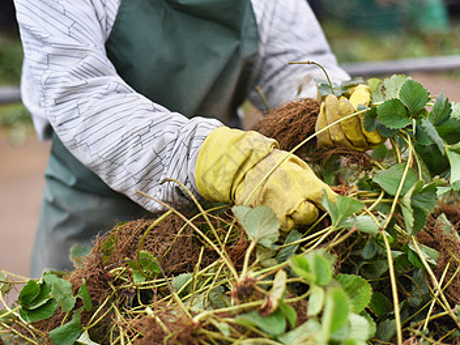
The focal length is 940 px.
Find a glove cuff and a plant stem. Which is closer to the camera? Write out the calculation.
Glove cuff: at (228, 161), depth ≈ 124.6 cm
Plant stem: at (395, 305), depth ≈ 109.8 cm
Depths: 109.8 < 124.6
Closer: plant stem
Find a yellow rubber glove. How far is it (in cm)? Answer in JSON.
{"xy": [255, 179], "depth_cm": 122.5}
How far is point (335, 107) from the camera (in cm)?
127.4
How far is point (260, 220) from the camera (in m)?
1.13
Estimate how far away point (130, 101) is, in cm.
138.3
